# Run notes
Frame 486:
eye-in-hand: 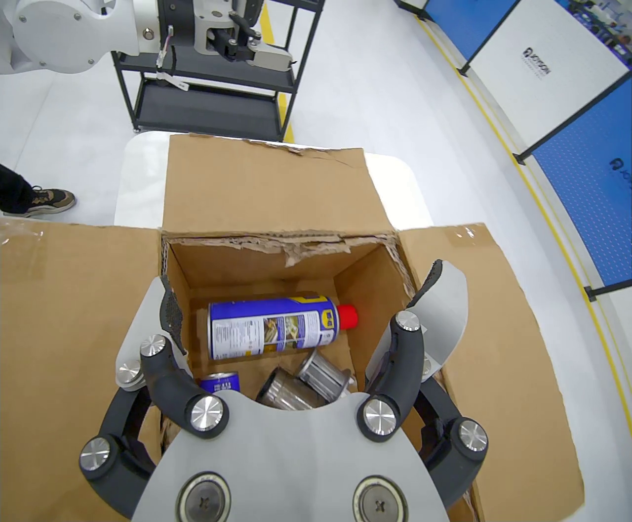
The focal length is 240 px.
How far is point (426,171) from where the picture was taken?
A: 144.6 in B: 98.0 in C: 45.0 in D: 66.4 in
D
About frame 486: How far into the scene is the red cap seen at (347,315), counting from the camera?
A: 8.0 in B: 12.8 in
B
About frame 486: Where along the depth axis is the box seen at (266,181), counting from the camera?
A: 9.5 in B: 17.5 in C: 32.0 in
A
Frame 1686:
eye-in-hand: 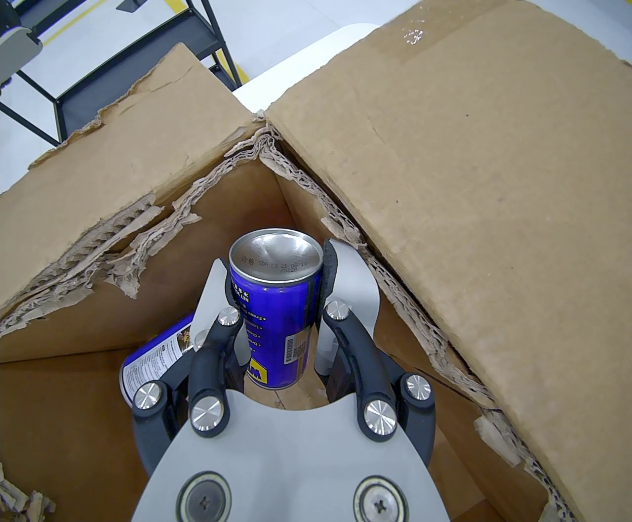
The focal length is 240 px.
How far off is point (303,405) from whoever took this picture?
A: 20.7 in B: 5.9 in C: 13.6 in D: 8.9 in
D
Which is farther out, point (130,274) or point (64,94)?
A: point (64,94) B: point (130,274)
A
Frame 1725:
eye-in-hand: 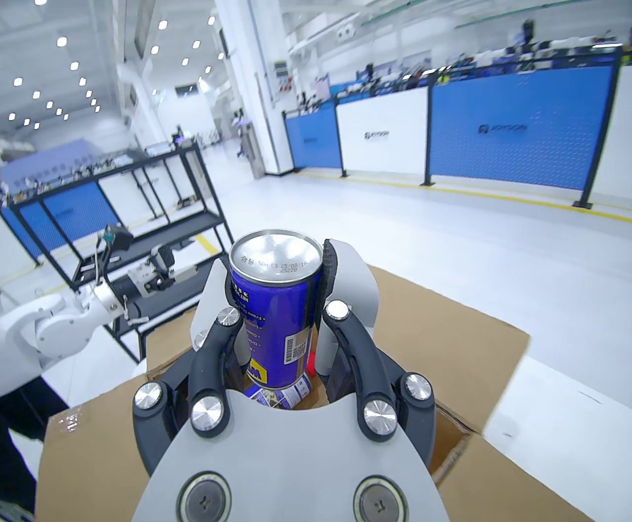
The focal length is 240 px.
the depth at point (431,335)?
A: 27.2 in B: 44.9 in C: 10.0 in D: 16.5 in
C
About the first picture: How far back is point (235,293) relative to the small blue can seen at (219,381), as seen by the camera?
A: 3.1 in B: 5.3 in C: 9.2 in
A
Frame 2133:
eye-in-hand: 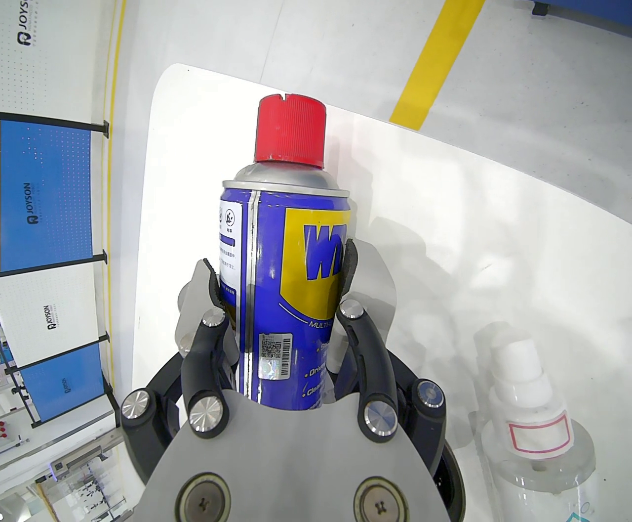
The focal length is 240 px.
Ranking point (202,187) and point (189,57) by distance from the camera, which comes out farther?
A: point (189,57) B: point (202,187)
A
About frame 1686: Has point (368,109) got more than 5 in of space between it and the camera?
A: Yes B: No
B
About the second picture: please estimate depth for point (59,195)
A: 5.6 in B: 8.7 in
A
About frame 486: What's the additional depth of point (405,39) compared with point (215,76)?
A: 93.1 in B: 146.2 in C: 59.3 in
C
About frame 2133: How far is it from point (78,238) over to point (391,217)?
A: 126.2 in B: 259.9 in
A
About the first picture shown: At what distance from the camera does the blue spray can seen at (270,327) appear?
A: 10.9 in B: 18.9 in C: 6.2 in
A
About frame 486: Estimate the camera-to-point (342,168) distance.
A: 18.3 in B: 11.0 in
B
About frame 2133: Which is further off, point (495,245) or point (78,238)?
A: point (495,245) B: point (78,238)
B
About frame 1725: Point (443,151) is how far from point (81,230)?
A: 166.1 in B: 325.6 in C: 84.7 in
A
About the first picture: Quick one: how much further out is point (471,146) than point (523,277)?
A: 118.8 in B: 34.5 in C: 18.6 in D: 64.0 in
C
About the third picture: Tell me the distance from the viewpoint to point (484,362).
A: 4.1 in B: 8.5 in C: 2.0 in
B
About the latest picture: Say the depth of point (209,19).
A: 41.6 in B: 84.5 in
A
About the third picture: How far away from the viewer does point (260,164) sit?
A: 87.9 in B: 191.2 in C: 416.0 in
B
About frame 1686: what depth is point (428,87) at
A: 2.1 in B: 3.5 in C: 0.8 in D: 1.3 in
B
